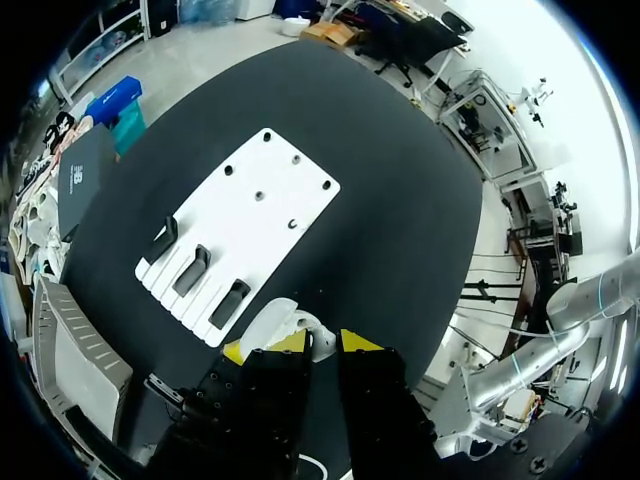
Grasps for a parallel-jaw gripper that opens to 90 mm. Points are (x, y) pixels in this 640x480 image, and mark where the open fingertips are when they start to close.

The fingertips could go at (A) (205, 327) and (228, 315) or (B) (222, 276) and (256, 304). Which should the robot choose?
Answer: B

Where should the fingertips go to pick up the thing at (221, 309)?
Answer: [[217, 292], [243, 312]]

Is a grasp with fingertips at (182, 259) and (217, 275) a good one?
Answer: Yes

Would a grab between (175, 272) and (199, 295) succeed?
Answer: Yes

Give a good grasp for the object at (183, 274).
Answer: [[184, 261], [208, 283]]

